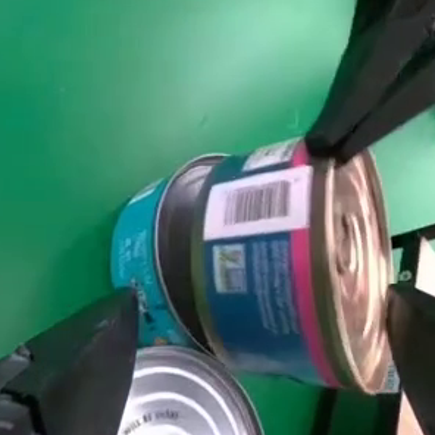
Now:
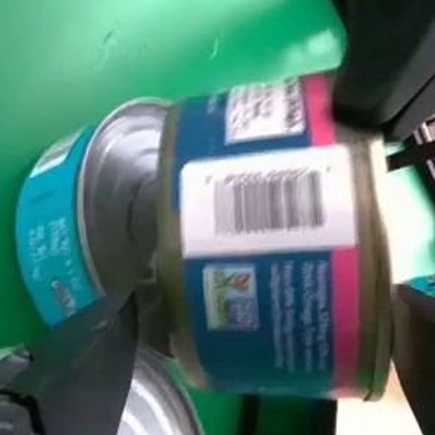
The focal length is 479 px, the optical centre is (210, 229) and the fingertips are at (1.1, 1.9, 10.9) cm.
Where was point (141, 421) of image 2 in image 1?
[210, 412]
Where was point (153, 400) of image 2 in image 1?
[219, 397]
